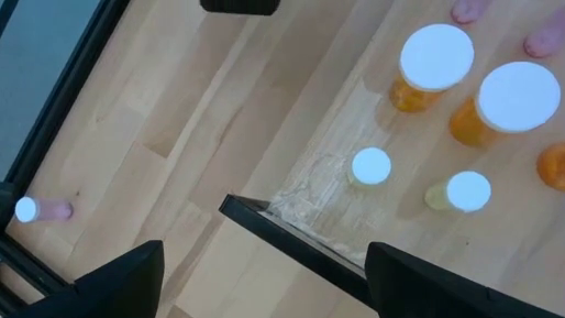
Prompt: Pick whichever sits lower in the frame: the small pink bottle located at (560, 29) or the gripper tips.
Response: the gripper tips

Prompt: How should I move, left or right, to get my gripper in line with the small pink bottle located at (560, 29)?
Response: right

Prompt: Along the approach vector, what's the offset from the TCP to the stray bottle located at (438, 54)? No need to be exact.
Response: 17 centimeters

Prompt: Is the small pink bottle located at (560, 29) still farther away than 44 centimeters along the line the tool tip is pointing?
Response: nope

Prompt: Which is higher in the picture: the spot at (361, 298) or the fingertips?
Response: the fingertips

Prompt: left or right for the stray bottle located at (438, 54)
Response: right

